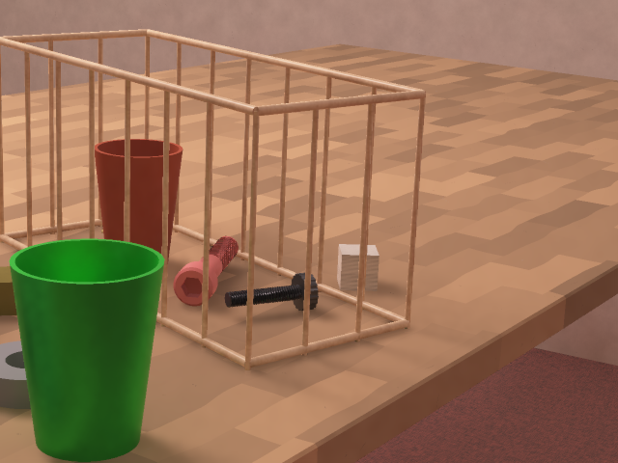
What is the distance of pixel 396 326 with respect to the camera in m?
0.95

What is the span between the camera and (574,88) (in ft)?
6.90

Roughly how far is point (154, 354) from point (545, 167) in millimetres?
755

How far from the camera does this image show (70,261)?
0.76m

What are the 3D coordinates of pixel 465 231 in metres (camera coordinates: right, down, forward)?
(0.149, 0.000, 1.230)

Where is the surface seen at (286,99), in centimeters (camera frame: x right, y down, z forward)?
(-1.8, -10.5, 103.0)

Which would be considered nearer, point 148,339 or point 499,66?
point 148,339

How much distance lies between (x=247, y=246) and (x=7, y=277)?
0.26 meters

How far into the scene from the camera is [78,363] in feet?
2.29

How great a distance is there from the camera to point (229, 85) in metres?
1.98

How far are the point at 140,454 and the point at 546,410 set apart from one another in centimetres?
233.5

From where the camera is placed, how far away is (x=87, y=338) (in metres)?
0.69

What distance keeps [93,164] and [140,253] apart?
0.829ft

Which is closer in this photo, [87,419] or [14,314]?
[87,419]

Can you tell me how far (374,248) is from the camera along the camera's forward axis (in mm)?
1052

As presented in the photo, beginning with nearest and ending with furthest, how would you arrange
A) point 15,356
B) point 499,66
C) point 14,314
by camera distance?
point 15,356 < point 14,314 < point 499,66

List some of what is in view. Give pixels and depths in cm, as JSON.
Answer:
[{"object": "bolt", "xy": [277, 294], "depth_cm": 97.2}]

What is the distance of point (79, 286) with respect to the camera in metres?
0.68
